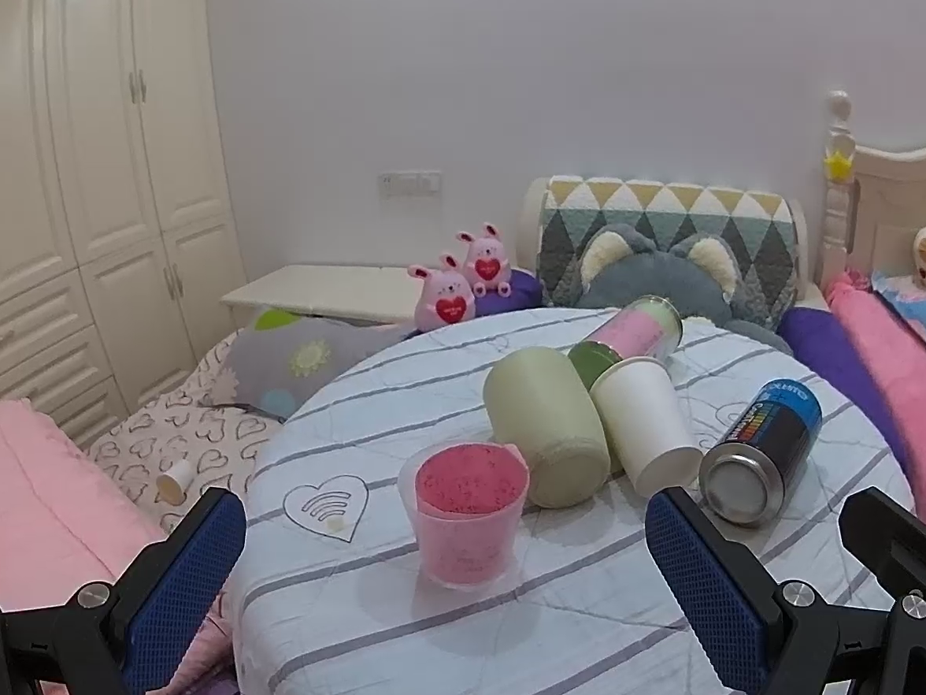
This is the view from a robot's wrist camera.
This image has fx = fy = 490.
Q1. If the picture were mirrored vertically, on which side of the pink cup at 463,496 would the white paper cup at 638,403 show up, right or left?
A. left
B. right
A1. B. right

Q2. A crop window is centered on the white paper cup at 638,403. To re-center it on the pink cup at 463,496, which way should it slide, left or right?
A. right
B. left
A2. B. left

